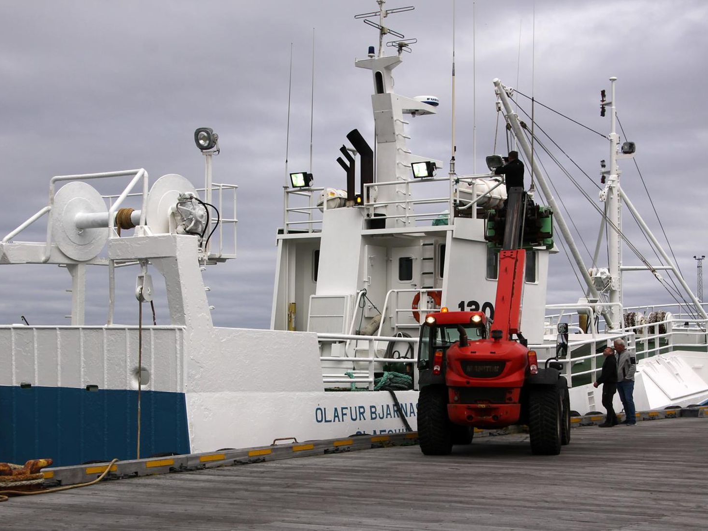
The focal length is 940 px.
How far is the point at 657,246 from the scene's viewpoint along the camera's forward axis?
27046 millimetres

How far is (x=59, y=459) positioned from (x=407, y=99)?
10001 millimetres

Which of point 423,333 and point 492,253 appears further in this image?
point 492,253

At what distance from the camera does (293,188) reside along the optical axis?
18.5m

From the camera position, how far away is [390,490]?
8832 mm

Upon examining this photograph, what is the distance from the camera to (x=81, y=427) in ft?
40.5

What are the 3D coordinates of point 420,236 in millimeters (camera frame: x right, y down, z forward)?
(1202, -521, 16986)

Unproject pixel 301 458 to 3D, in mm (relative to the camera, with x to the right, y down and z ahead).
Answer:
(-681, 2489, 12049)

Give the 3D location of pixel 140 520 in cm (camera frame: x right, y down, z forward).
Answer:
(-164, 197, 723)

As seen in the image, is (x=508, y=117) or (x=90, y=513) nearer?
(x=90, y=513)

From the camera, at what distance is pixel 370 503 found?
7.98m

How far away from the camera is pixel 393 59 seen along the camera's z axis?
60.7 ft

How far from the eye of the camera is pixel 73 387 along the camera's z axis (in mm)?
12423

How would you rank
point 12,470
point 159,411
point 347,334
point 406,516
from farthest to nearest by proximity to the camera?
point 347,334 → point 159,411 → point 12,470 → point 406,516

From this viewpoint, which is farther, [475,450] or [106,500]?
[475,450]

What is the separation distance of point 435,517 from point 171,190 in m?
7.24

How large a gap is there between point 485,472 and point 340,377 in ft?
15.2

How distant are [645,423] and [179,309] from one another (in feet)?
36.9

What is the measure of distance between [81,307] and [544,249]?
9277 mm

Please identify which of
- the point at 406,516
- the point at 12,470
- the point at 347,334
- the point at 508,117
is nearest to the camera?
the point at 406,516

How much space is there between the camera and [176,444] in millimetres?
11458

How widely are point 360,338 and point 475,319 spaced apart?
208 centimetres

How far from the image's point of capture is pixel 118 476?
32.4ft
